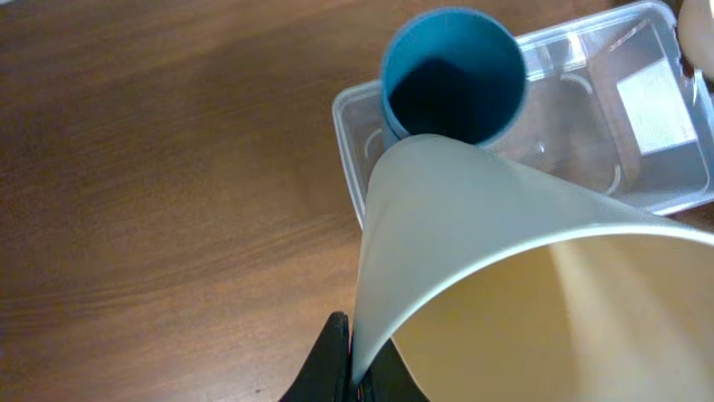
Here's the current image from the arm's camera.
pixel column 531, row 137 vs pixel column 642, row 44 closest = Pixel column 642, row 44.
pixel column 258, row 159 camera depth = 433mm.
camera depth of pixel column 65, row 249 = 438mm.
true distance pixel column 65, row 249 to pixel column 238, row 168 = 236mm.
